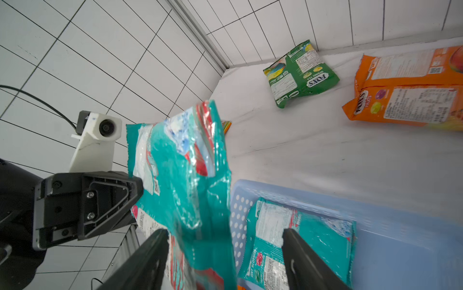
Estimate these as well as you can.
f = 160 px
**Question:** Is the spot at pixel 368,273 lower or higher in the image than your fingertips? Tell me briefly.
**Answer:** In the image, the spot at pixel 368,273 appears lower than the fingertips.

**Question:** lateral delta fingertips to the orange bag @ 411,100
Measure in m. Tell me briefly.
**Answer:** About 0.268 metres right.

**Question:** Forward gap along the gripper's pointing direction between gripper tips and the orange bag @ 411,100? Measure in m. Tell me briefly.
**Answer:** Roughly 0.175 metres.

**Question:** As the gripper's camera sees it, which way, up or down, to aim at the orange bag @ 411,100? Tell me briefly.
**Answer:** It's up.

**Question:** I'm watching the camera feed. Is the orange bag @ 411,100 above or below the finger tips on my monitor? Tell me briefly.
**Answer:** The orange bag @ 411,100 appears above the finger tips in the photo.

